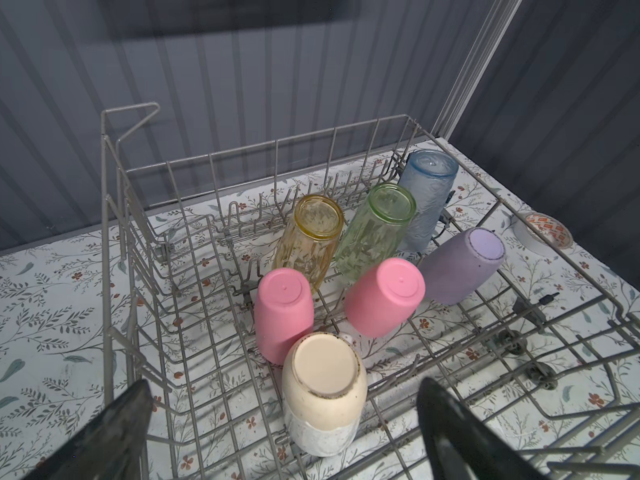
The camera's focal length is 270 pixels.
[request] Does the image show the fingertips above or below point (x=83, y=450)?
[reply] Above
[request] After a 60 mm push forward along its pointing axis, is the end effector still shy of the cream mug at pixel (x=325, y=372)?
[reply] Yes
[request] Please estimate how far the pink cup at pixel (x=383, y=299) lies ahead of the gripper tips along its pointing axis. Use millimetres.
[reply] Approx. 186 mm
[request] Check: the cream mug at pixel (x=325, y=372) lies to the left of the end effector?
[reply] No
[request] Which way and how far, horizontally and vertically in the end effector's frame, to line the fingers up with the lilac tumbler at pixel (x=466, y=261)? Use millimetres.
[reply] 240 mm to the right and 91 mm down
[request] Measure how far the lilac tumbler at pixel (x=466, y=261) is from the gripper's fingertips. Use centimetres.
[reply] Approx. 34.9 cm
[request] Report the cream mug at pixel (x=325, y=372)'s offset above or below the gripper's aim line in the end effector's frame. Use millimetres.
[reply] 138 mm down
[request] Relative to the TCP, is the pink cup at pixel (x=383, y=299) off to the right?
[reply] Yes
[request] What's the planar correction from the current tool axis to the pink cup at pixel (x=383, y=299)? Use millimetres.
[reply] 118 mm to the right and 108 mm down
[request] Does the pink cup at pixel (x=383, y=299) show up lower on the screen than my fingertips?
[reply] No
